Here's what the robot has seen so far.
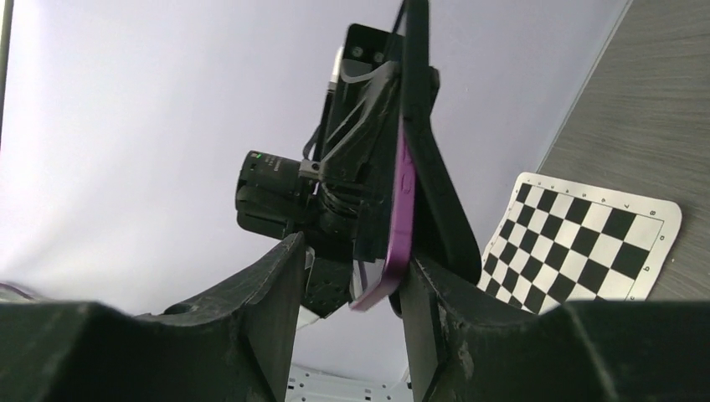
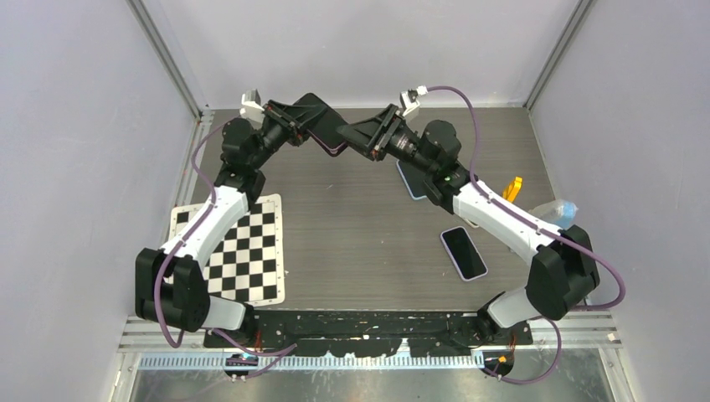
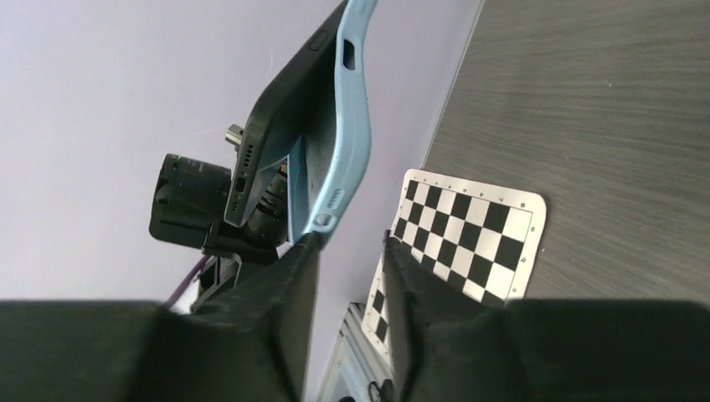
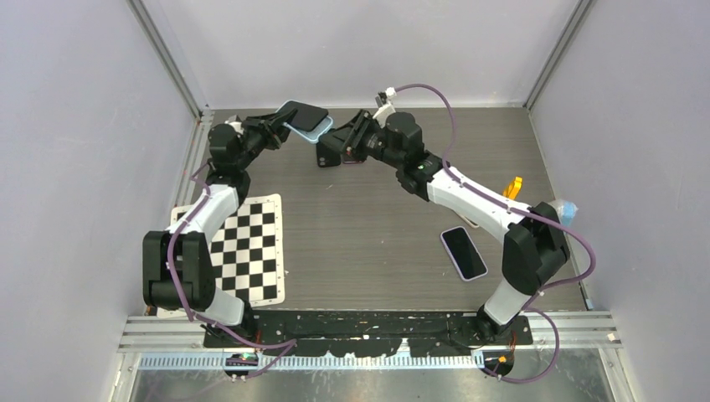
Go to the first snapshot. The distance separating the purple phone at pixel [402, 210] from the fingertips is 4 cm.
